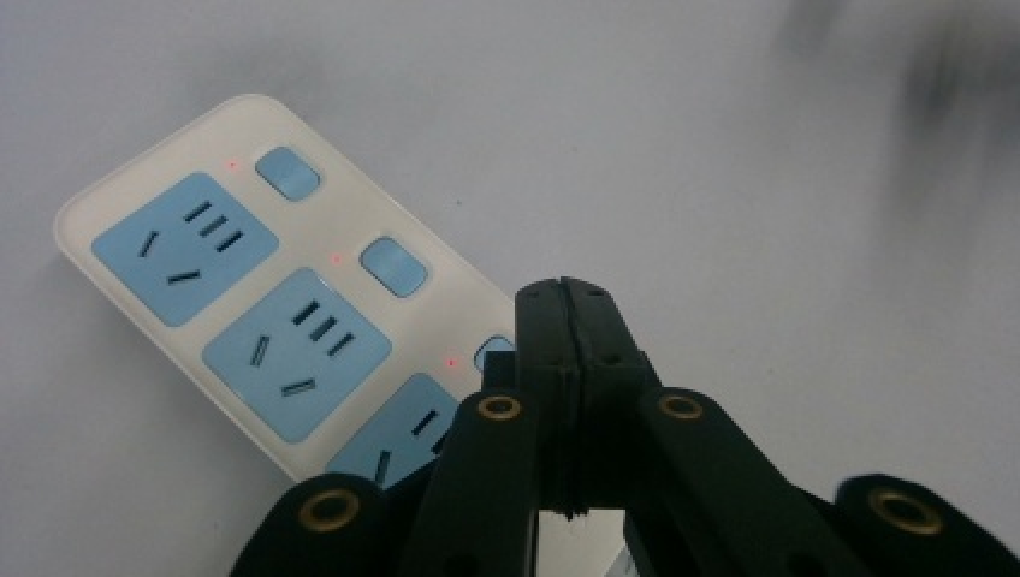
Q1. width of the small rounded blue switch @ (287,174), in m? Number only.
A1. 0.01

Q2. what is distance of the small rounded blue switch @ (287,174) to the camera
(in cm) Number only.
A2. 15

